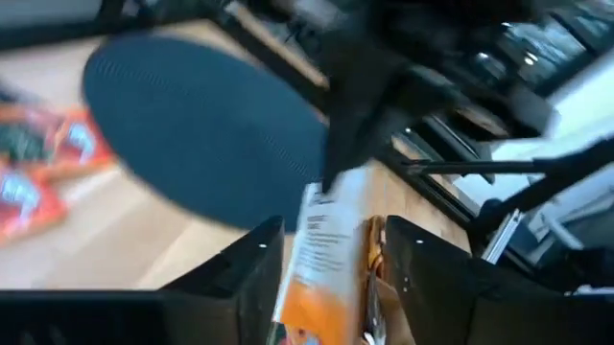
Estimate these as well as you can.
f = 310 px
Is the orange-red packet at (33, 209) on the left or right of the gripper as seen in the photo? left
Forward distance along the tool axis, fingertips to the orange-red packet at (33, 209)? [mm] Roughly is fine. 109 millimeters
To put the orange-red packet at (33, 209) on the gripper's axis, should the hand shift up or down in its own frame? down
